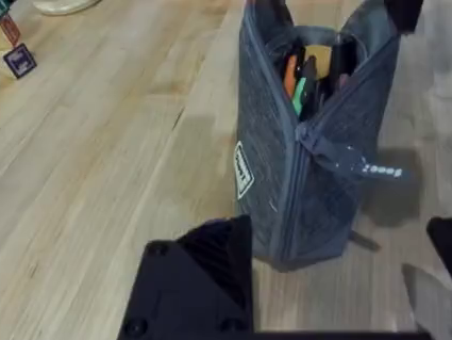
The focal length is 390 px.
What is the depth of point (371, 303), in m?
0.244
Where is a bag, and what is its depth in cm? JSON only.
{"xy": [283, 172], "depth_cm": 21.8}
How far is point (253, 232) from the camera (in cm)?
25.2
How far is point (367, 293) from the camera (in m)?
0.248
